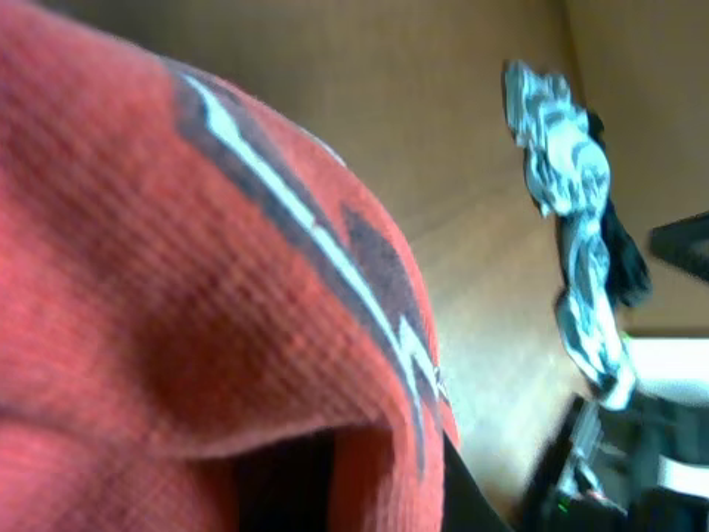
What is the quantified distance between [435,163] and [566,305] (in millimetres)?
309

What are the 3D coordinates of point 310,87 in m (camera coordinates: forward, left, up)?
(0.336, 0.030, 0.124)

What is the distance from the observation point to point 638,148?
784 mm

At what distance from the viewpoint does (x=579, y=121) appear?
2.108ft

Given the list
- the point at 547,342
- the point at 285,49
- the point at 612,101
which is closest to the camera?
the point at 285,49

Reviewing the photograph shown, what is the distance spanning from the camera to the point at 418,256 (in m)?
0.407

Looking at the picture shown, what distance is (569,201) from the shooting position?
0.614 meters

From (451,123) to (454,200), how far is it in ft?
0.256

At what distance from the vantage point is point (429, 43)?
45.1cm

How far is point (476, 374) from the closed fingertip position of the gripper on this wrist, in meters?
0.381

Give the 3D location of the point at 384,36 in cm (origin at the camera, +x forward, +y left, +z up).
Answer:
(40.3, -2.6, 19.4)

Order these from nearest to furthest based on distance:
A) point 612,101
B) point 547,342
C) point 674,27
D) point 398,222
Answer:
point 398,222 < point 547,342 < point 674,27 < point 612,101

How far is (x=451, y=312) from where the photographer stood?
433 millimetres

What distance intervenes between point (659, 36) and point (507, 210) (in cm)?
46.2

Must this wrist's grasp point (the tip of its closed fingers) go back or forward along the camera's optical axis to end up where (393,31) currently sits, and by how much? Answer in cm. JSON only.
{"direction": "forward", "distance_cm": 31.7}

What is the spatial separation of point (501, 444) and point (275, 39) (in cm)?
41.5

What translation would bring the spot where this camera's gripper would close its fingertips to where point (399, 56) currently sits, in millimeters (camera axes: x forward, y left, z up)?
(319, -35, 215)

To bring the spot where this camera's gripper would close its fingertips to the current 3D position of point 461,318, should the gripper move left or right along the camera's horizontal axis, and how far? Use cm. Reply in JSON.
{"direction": "right", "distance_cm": 9.6}

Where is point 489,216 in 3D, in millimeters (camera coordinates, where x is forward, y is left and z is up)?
(502, -144, 53)

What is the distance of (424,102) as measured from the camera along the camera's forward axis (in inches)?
17.14

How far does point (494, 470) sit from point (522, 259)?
9.20 inches

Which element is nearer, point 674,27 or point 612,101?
point 674,27

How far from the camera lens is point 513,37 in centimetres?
59.3

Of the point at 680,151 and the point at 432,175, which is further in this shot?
the point at 680,151

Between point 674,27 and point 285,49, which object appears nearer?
point 285,49

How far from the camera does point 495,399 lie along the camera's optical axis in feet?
1.559

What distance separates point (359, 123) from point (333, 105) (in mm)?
28
